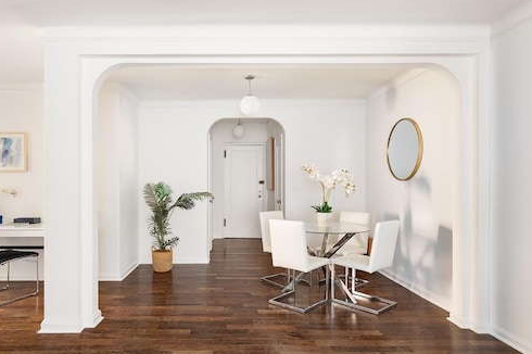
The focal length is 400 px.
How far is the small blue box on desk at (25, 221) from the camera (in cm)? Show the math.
Edge pixels: (12, 220), (41, 220)
Actual size ~ 34.1 cm
Size in the image = 41 - 12 = 29 px
Depth = focal length * actual size / size in the image = 400 * 34.1 / 29 = 470.3 cm
